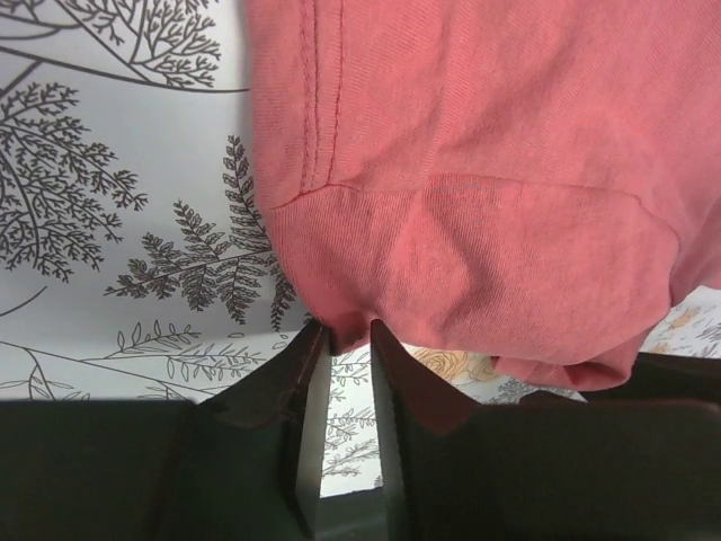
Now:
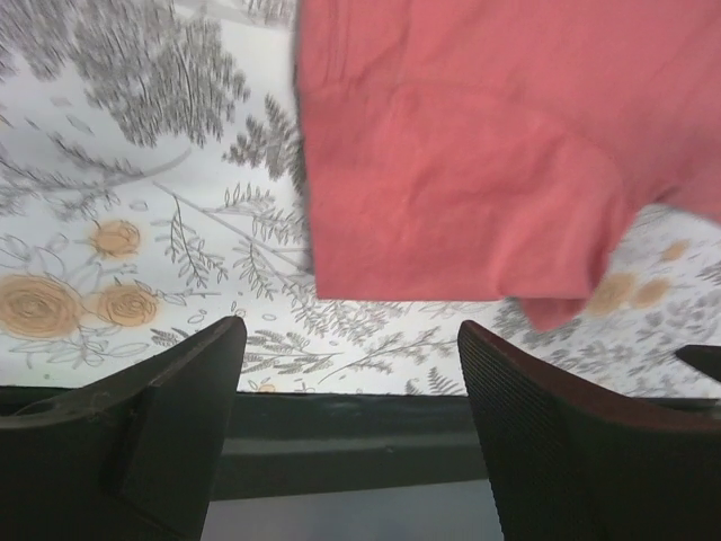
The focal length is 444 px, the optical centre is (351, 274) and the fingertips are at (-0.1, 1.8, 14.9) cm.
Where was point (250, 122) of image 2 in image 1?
[151, 239]
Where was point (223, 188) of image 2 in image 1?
[113, 330]
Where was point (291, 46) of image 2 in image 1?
[222, 120]
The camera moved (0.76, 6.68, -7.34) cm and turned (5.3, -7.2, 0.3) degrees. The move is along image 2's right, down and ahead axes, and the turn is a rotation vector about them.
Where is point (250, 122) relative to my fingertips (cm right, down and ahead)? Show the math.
Match in image 1: (151, 239)
Lens distortion: small
With the camera's turn undone = (151, 239) rotated by (-5.3, 7.2, -0.3) degrees = (215, 282)
Shift in y = 282 − 122 = 160 px
Pixels from centre = 282 − 274 = 8 px
Depth = (focal length × move down − pixels from centre × move ahead) / shift = (444 × 6.68 − 8 × (-7.34)) / 160 = (2965.92 − (-58.72)) / 160 = 3024.64 / 160 = 18.9 cm
Right of the camera = (x − centre x) × depth / focal length = (250 − 351) × 18.9 / 444 = -4.3 cm
Down from the camera = (y − centre y) × depth / focal length = (122 − 274) × 18.9 / 444 = -6.5 cm
From the fingertips = (right, down, depth) − fingertips = (-4.3, -6.5, 18.9) − (-0.1, 1.8, 14.9) = (-4.2, -8.3, 4.0) cm
Between the fingers? no
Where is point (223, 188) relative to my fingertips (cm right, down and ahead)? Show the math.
Match in image 1: (113, 330)
Lens distortion: small
With the camera's turn undone = (113, 330) rotated by (-5.3, 7.2, -0.3) degrees = (178, 369)
Shift in y = 369 − 188 = 181 px
Pixels from centre = 369 − 274 = 95 px
Depth = (focal length × move down − pixels from centre × move ahead) / shift = (444 × 6.68 − 95 × (-7.34)) / 181 = (2965.92 − (-697.3)) / 181 = 3663.22 / 181 = 20.2 cm
Right of the camera = (x − centre x) × depth / focal length = (223 − 351) × 20.2 / 444 = -5.8 cm
Down from the camera = (y − centre y) × depth / focal length = (188 − 274) × 20.2 / 444 = -3.9 cm
From the fingertips = (right, down, depth) − fingertips = (-5.8, -3.9, 20.2) − (-0.1, 1.8, 14.9) = (-5.7, -5.7, 5.3) cm
Between the fingers? no
